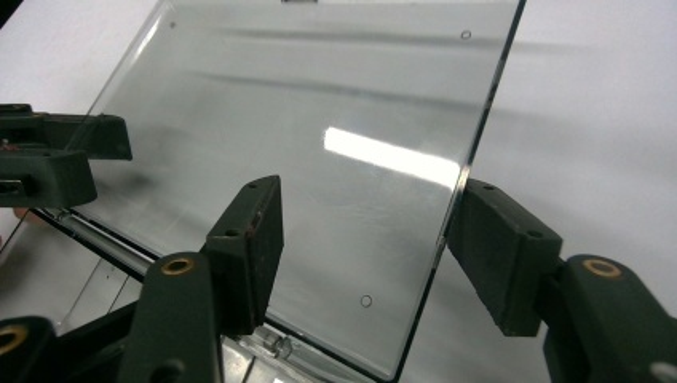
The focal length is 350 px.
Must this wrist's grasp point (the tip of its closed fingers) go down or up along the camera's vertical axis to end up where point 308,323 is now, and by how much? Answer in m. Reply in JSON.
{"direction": "down", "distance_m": 0.044}

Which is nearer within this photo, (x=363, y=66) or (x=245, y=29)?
(x=363, y=66)

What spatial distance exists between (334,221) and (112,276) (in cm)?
12.8

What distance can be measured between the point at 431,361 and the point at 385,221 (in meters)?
0.053

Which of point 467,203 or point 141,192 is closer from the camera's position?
point 467,203

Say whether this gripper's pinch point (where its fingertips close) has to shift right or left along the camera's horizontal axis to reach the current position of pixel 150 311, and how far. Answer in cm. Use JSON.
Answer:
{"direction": "left", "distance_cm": 3.9}

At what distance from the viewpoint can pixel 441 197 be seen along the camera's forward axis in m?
0.129

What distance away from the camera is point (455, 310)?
11.9 centimetres

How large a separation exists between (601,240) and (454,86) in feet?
0.267

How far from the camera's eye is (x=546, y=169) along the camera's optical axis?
0.126 meters

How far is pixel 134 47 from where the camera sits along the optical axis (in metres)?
0.270

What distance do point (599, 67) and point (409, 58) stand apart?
0.076m

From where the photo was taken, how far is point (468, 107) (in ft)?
0.479

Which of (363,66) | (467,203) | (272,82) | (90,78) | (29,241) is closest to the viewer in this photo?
(467,203)

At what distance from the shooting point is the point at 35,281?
20.6 centimetres

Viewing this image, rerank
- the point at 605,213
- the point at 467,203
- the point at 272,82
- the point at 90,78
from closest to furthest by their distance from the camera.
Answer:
the point at 467,203 → the point at 605,213 → the point at 272,82 → the point at 90,78

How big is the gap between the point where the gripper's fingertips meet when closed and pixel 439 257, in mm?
34

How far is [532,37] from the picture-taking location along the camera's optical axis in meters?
0.148

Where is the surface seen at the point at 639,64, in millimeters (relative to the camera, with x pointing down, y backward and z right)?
(-47, -128, 112)

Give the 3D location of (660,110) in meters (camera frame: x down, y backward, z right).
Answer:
(-0.028, -0.120, 0.112)

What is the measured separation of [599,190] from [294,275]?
4.59 inches

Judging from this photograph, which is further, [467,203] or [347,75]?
[347,75]

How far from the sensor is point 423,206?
0.135 m

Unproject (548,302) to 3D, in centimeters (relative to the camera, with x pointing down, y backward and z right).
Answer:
(2.2, -6.7, 4.1)

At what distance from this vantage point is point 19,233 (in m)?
0.232

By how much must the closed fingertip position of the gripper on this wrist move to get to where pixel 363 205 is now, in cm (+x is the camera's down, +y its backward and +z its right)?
(-0.1, -3.5, 0.2)

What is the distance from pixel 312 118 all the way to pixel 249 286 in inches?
4.70
